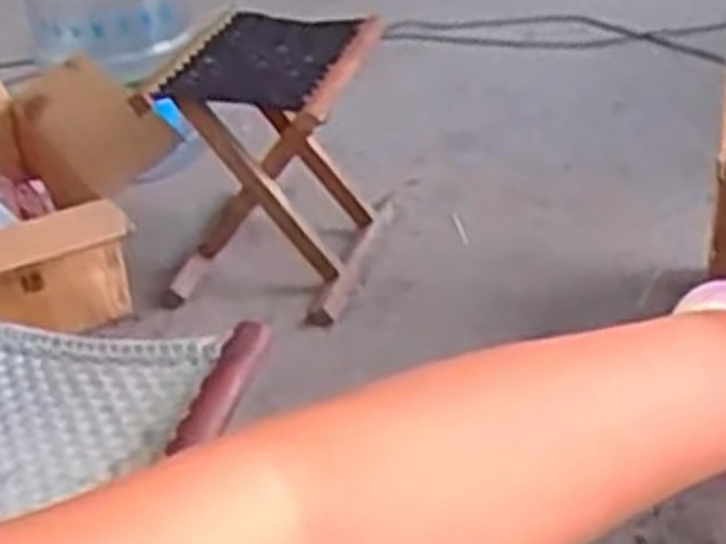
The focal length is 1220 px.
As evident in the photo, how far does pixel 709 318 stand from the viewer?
0.396m

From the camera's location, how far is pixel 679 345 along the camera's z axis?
389 mm

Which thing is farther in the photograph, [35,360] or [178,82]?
[178,82]

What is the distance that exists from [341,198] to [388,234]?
88 mm

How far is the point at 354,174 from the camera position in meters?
2.052

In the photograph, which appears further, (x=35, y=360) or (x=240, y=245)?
(x=240, y=245)

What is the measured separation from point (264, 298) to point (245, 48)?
35.4cm

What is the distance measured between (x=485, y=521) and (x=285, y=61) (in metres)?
1.374

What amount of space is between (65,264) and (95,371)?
607 millimetres

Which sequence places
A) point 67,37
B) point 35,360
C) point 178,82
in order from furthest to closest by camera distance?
point 67,37, point 178,82, point 35,360

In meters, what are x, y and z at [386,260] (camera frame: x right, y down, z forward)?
(0.035, -0.017, 1.774)

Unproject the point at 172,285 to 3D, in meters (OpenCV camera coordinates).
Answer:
(-0.268, 0.020, 1.733)

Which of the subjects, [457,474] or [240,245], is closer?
[457,474]

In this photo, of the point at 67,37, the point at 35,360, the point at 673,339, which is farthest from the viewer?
the point at 67,37

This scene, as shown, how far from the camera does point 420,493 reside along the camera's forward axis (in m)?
0.341

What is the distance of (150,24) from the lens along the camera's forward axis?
199.9cm

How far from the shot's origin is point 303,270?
1.747m

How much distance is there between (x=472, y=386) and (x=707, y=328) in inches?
3.44

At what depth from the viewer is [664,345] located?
15.35 inches

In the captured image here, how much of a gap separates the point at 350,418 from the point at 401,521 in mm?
32

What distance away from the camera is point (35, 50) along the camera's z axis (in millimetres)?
2088

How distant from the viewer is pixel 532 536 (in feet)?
1.201

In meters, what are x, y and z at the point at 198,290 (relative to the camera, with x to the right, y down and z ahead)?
(-0.235, 0.026, 1.750)
